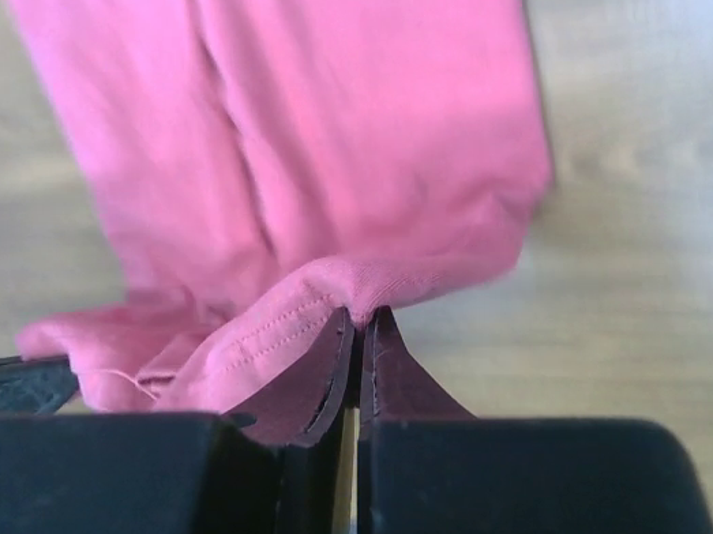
<question>What's the z-distance of pixel [199, 53] from the camera? In centimeters, please. Number only.</question>
<answer>23.8</answer>
<question>how far is it pixel [216, 188] to pixel [678, 262]
In centimeters, please. Number only.</question>
<answer>19.7</answer>
<question>Is pixel [678, 262] more distant from the camera than 39 centimeters? Reply YES or NO.</question>
<answer>NO</answer>
<question>So how far away from us is pixel [529, 115] in this picture? In centimeters, please. Number only.</question>
<answer>19.3</answer>
<question>Let me know the depth of pixel [436, 399]. In centimeters, please. Number only.</question>
<answer>8.3</answer>
